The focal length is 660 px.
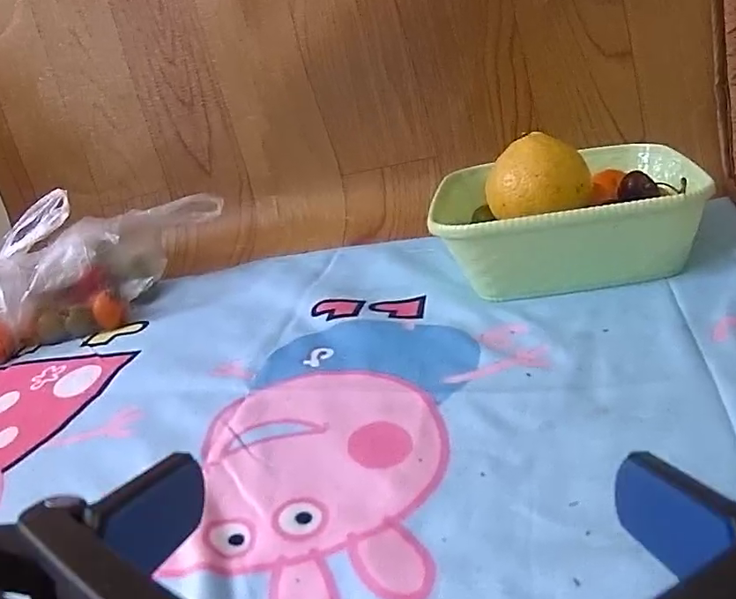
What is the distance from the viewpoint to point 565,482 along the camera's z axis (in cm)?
23.2

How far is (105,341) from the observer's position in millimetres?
484

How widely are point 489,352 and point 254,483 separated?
135 mm

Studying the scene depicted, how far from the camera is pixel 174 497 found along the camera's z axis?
12.2 cm

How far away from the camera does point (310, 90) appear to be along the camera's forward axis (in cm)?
54.0

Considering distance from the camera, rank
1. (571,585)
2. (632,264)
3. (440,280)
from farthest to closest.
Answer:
1. (440,280)
2. (632,264)
3. (571,585)

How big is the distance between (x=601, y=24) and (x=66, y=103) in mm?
510

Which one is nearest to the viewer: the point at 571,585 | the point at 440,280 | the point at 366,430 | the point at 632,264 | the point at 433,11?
the point at 571,585

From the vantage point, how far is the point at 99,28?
551 mm

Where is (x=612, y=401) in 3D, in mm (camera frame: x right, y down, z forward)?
(104, 44, 266)

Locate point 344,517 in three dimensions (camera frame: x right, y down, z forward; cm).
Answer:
(-1.0, 8.5, 24.7)

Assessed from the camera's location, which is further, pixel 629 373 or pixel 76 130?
pixel 76 130

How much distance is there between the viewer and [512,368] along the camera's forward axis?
0.311 metres

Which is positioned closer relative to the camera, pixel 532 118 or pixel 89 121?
pixel 532 118

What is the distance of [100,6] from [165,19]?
7.5 centimetres

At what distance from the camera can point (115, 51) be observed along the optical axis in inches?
22.05

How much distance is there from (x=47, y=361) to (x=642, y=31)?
1.765 ft

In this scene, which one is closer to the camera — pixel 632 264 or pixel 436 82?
pixel 632 264

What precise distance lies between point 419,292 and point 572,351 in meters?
0.131

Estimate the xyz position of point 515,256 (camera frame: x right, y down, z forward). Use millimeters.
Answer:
(81, -24, 358)

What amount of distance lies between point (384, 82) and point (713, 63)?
27.4 centimetres

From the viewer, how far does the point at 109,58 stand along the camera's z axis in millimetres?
565

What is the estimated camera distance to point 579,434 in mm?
254
